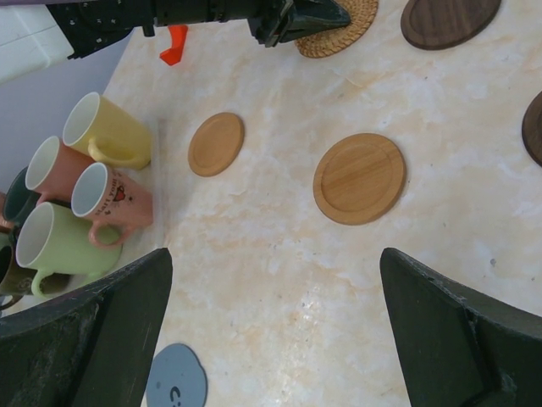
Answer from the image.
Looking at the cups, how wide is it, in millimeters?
121

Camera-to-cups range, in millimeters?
473

